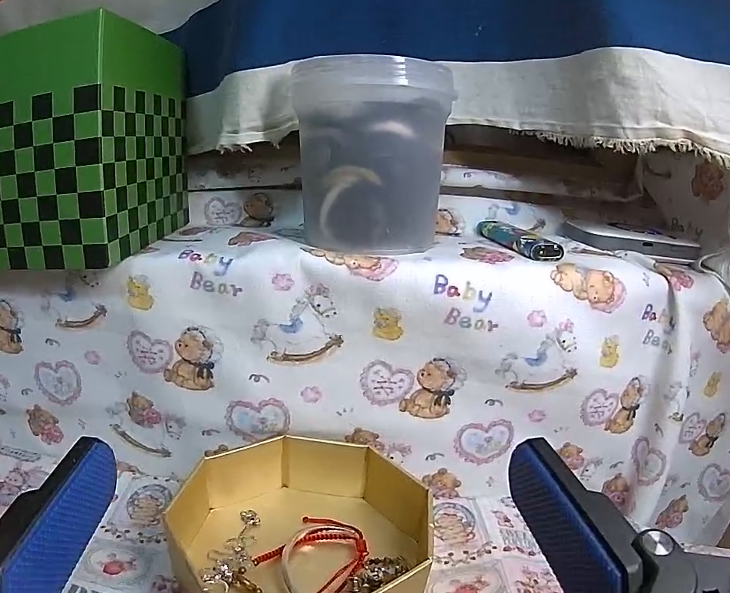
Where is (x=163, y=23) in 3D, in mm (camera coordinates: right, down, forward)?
(-151, -215, 298)

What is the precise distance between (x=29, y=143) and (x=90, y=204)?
0.050 m

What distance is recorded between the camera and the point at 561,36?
0.239 m

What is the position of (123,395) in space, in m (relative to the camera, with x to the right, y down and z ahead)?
(-0.142, 0.059, 0.249)

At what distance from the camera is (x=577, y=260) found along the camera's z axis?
9.71 inches

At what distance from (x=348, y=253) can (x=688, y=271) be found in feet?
0.704

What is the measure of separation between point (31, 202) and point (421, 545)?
0.256m

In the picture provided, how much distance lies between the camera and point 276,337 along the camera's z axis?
241 millimetres

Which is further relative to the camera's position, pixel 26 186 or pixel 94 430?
pixel 94 430

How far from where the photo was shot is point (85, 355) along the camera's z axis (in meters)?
0.241

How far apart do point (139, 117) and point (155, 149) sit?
3.1 centimetres

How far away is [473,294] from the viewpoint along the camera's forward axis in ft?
0.756

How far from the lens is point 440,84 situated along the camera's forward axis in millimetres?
230

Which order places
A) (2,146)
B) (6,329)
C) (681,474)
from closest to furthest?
(2,146)
(6,329)
(681,474)

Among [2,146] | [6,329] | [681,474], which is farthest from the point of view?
[681,474]

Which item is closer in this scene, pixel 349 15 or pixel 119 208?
pixel 119 208

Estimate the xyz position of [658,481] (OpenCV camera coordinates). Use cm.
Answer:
(19.2, 11.5, 24.3)

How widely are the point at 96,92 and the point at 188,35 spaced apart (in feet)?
0.480

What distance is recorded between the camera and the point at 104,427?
0.839ft

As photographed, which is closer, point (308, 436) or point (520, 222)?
point (308, 436)

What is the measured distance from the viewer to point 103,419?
9.99 inches

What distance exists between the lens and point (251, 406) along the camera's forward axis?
0.248 m

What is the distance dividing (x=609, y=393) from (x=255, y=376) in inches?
8.05
